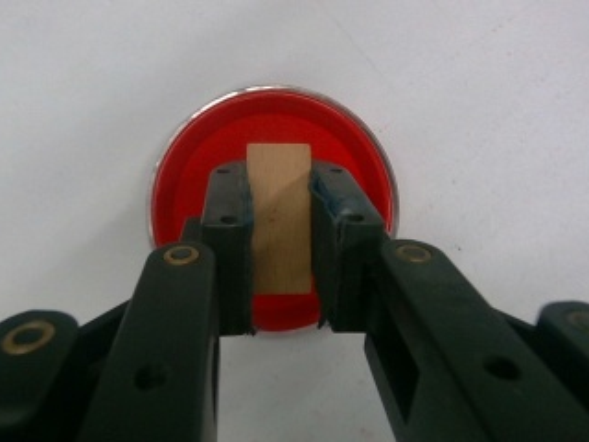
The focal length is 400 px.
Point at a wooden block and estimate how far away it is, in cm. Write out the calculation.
Location: (278, 161)
Edges: (278, 144), (278, 293)
Span in the image = 293 - 144 = 149 px
Actual span ~ 3.8 cm
Distance = focal length * actual span / span in the image = 400 * 3.8 / 149 = 10.2 cm
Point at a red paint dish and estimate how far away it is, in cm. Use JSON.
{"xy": [271, 115], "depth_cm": 12.9}
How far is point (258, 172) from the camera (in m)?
0.100
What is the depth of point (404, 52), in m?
0.136
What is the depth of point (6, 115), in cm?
15.2
